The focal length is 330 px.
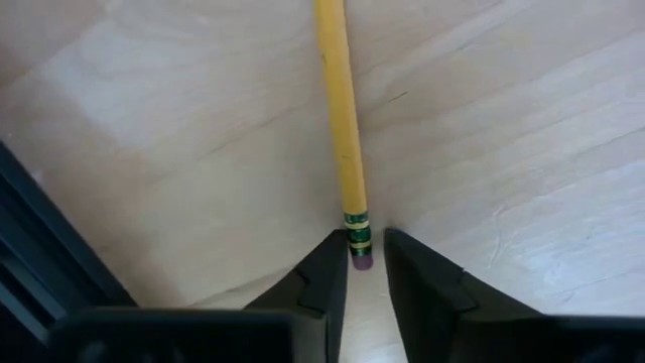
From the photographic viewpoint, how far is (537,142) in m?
0.084

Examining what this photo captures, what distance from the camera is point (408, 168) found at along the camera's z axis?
8.9cm

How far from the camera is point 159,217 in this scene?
0.100 metres

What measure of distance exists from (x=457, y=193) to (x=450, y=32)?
0.041 m

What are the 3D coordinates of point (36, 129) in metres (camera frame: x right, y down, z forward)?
(-0.085, -0.016, 0.095)

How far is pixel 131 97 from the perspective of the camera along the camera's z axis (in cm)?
8.9

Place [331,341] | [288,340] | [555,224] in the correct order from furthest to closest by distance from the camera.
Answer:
[555,224], [331,341], [288,340]

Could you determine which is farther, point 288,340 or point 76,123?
point 76,123

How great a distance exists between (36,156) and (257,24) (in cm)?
7.9

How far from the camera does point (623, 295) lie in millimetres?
96

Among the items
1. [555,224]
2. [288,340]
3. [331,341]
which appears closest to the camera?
[288,340]

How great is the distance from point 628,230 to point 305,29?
10.2 cm

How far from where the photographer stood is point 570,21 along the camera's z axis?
0.244ft

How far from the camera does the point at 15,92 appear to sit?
9.2cm

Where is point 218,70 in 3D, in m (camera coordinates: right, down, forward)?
(-0.028, -0.030, 0.085)

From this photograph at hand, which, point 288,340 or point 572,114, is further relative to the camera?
point 572,114

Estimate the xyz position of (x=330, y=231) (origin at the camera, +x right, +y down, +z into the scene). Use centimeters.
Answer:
(0.1, 1.4, 9.9)

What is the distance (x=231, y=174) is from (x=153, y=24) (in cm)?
4.3

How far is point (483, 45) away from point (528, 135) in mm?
26

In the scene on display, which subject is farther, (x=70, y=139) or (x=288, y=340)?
(x=70, y=139)

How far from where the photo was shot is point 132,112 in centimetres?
9.0

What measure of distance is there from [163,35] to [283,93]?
34mm

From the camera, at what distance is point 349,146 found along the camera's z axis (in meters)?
0.087
